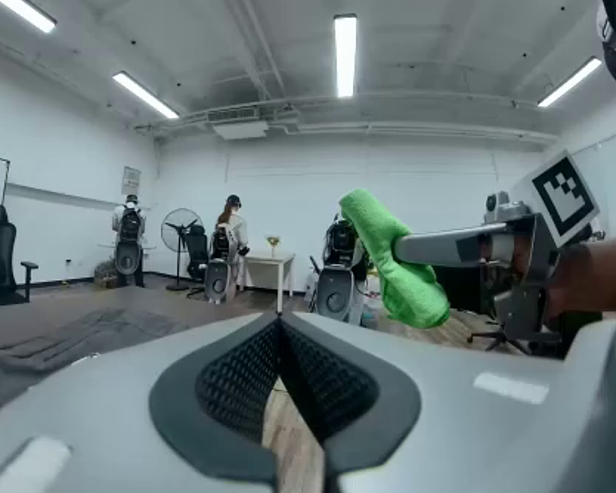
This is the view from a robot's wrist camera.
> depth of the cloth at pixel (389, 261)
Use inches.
About 9 inches.
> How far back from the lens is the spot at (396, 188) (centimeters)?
It's about 360 centimeters away.
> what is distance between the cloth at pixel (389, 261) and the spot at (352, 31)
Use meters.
About 2.20 meters, straight-line.
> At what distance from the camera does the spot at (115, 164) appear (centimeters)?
290 centimeters from the camera.
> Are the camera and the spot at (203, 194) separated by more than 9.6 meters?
no
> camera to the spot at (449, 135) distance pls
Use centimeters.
About 335 centimeters from the camera.
